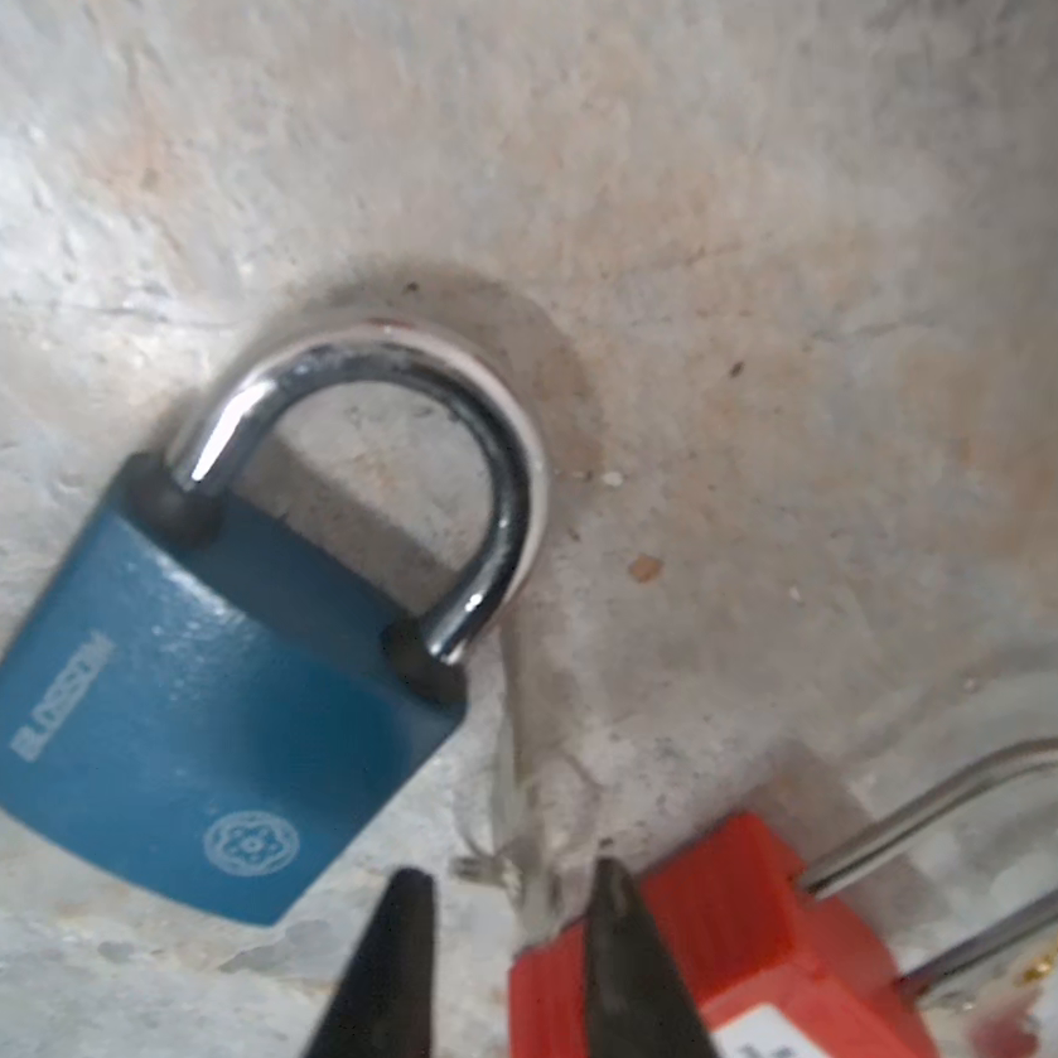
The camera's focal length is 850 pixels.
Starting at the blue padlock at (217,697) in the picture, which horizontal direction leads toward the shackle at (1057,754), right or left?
right

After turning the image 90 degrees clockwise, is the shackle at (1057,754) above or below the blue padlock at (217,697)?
below

